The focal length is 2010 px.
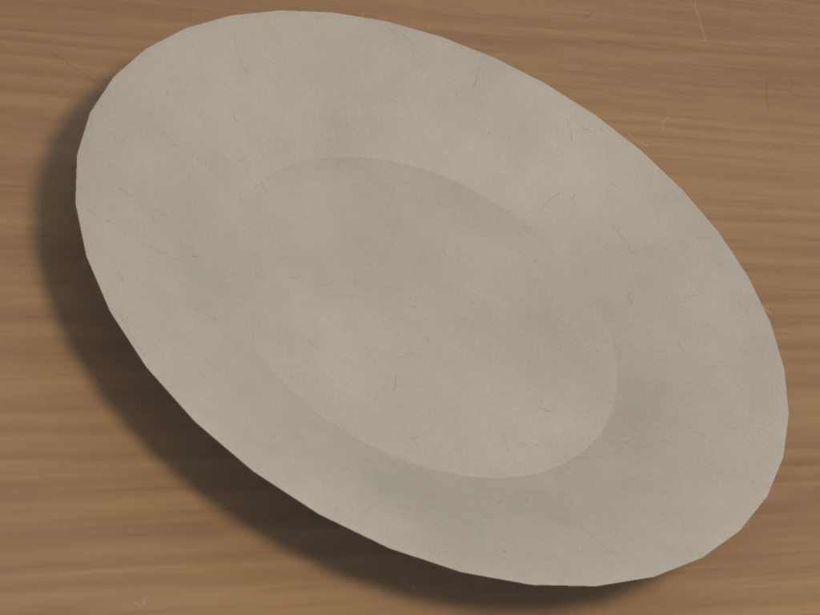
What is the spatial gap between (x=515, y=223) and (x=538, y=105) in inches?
1.52

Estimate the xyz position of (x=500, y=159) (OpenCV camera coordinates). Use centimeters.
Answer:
(2.4, -3.9, 53.3)

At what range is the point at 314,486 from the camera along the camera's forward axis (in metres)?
0.415

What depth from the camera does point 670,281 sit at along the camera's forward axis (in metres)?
0.521

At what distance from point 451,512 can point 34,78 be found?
0.510ft

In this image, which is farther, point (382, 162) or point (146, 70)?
point (382, 162)

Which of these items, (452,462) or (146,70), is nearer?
(452,462)

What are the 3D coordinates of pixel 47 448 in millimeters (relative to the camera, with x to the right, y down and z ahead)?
(-75, 29, 416)

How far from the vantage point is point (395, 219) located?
1.662ft

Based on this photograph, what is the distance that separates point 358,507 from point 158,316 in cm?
6.1

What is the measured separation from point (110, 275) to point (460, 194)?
0.123 m

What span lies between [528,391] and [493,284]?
0.035 m

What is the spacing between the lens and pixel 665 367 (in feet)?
1.644

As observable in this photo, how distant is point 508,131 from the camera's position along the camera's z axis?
538 mm

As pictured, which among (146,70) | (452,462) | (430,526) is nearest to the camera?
(430,526)

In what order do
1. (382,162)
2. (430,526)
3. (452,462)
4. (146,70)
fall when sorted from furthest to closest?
1. (382,162)
2. (146,70)
3. (452,462)
4. (430,526)

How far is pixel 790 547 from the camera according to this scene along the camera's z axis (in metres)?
0.488

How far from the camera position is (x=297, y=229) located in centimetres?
48.9

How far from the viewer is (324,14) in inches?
20.86

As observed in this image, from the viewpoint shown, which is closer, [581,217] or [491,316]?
[491,316]

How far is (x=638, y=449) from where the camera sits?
1.565 ft

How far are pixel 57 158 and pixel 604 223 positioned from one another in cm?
14.6

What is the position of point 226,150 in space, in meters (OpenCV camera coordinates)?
(-0.045, -0.038, 0.491)
